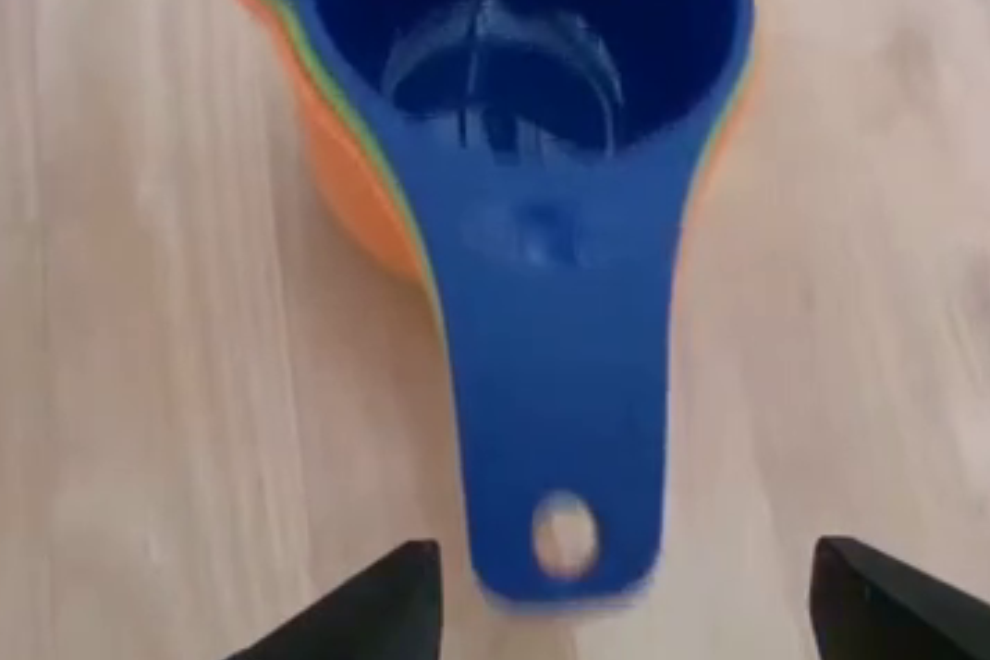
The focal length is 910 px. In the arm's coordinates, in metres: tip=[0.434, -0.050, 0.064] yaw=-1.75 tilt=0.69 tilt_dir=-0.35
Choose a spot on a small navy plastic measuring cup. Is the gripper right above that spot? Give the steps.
Small navy plastic measuring cup: at (522, 45)
Going straight down, the gripper lands at: (590, 596)
Gap right in the image ≈ -0.010 m
Gap up in the image ≈ 0.103 m
Image right, in the arm's axes = (cos(yaw), sin(yaw)) = (cos(-1.75), sin(-1.75)) = (-0.178, -0.984)
Image up, in the arm's axes = (-sin(yaw), cos(yaw)) = (0.984, -0.178)
Move = gap right × image right + gap up × image up = -0.010 × (-0.178, -0.984) + 0.103 × (0.984, -0.178) = (0.103, -0.008) m
Goal = tip + move = (0.434, -0.050) + (0.103, -0.008) = (0.537, -0.058) m
Length of the move = √(0.103² + (-0.008)²) = 0.103 m
Lined up (within 0.02 m)? 0.103 ≥ 0.02, so no
